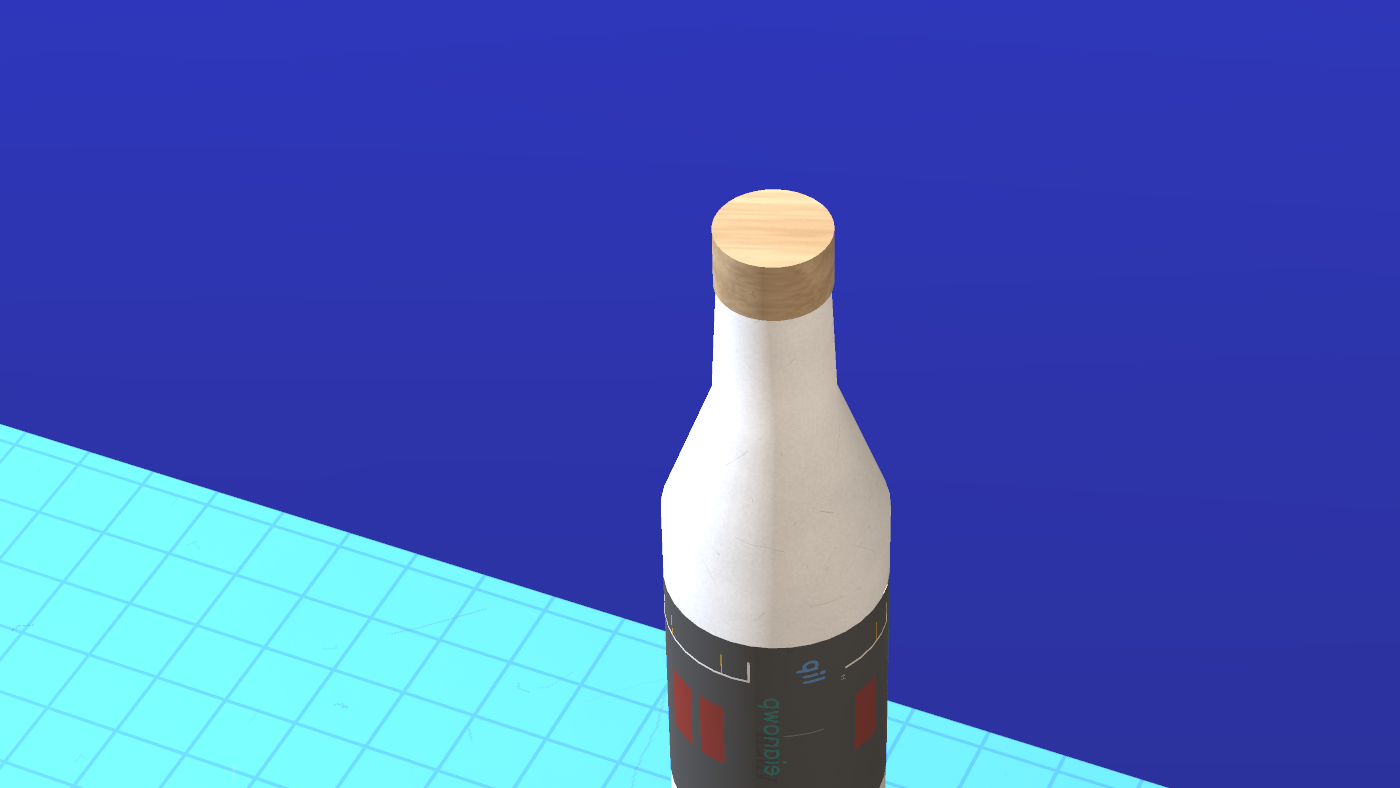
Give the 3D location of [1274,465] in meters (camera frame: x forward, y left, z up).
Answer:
(1.448, -0.226, -0.028)

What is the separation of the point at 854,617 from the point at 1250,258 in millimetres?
475

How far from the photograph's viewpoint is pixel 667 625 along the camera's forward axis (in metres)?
0.98

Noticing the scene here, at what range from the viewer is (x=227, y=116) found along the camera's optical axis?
5.171 feet

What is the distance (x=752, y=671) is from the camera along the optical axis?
3.146 feet

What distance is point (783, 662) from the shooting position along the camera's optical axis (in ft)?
3.13

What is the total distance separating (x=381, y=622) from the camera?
3.686 ft

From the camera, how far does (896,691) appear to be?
1.63m

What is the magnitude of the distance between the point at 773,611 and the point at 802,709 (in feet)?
0.12

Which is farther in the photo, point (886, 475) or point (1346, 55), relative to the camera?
point (886, 475)

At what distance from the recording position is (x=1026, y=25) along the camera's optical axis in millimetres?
1361

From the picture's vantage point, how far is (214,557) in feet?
3.76

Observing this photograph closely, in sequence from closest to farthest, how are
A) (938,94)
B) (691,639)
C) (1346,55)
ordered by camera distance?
(691,639) < (1346,55) < (938,94)

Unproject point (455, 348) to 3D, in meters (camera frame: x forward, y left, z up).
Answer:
(1.608, 0.107, 0.020)

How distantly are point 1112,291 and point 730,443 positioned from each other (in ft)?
1.72

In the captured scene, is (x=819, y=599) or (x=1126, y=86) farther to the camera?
(x=1126, y=86)
